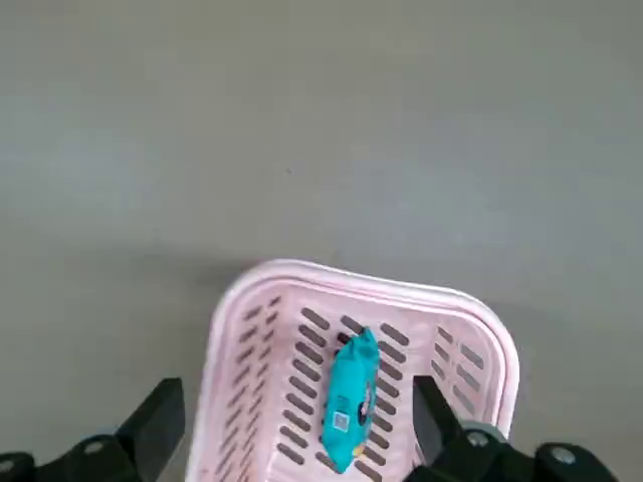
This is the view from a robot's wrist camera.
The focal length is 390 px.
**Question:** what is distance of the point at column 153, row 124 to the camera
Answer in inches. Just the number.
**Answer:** 16

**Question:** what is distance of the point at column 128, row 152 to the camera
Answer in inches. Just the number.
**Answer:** 16

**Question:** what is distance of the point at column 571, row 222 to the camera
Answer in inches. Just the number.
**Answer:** 15

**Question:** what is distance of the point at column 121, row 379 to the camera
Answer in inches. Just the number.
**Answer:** 16

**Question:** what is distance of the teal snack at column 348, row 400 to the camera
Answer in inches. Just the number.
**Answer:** 14

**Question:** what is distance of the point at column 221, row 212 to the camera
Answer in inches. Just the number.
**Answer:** 16

